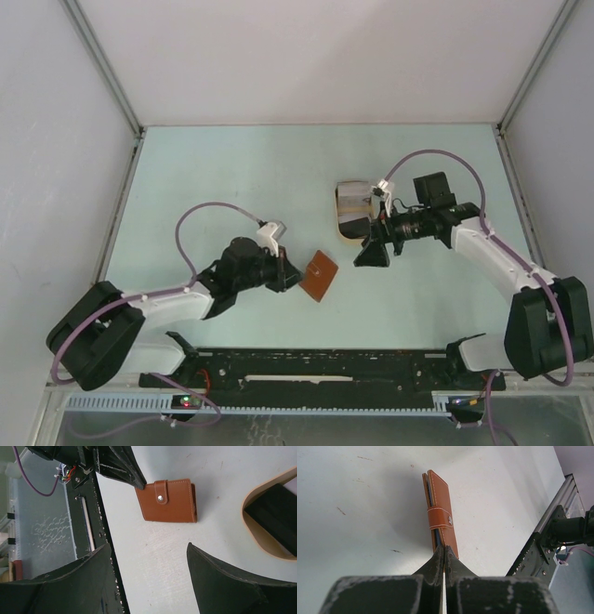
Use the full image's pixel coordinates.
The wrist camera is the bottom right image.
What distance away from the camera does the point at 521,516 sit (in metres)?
0.343

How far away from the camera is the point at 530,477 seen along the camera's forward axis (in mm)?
385

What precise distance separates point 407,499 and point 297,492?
4.11 inches

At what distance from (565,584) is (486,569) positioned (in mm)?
330

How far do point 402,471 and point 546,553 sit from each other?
377 mm

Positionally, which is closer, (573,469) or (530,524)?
(530,524)

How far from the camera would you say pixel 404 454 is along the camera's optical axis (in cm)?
20.0

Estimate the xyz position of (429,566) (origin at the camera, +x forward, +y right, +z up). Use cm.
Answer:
(9.2, -1.0, -2.2)

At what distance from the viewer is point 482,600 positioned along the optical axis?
0.030 meters

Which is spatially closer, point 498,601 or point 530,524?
point 498,601

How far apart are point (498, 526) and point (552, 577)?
23.7 centimetres

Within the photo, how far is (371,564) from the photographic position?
0.164 meters

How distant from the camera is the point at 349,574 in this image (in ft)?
0.500

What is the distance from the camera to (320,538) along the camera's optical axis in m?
0.143

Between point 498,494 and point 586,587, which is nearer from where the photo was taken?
point 498,494

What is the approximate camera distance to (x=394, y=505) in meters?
0.185

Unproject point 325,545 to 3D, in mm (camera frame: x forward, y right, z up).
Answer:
(144, -117, -15)
